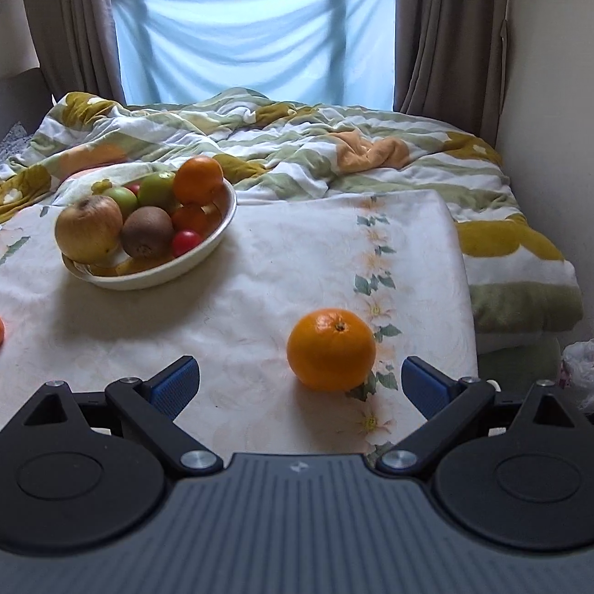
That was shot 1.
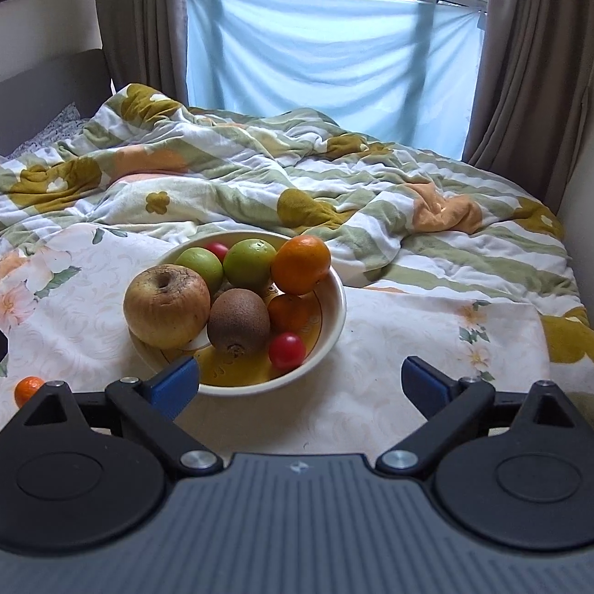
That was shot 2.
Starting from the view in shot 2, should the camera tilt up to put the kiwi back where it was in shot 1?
no
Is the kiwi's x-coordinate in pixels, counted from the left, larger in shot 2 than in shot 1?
yes
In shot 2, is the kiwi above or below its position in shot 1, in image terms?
below
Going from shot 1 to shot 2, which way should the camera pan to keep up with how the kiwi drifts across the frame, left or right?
right
